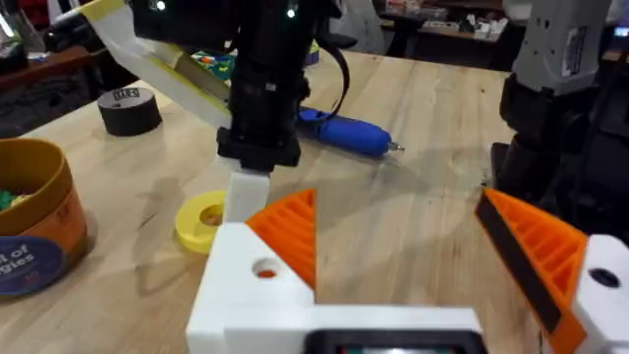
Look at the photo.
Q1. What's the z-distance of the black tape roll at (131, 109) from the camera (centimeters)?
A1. 55.7

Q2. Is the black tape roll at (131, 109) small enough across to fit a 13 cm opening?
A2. yes

